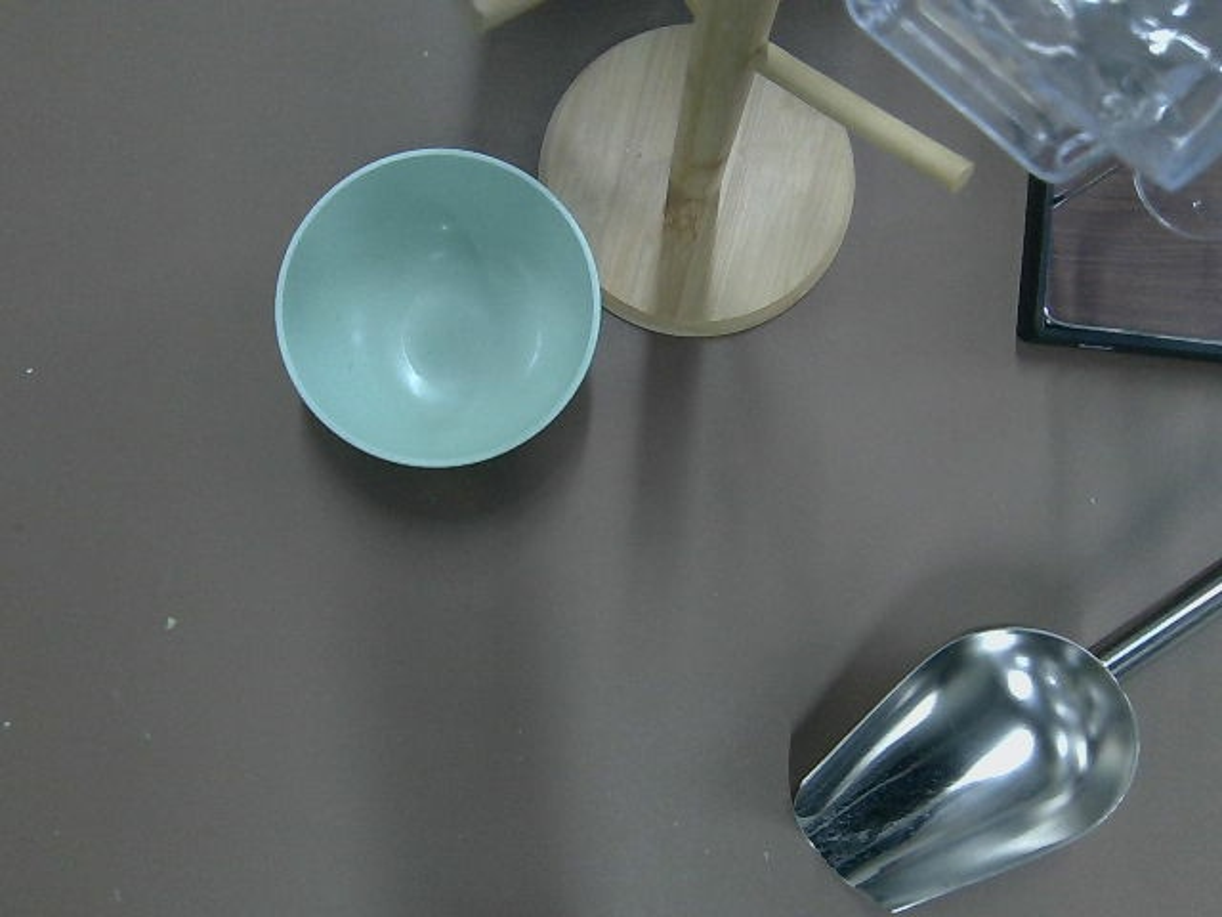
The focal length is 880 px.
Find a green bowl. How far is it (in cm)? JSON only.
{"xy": [440, 300], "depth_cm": 41.1}
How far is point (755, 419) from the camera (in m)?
0.42
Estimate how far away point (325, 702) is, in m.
0.41
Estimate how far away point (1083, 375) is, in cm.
42.3
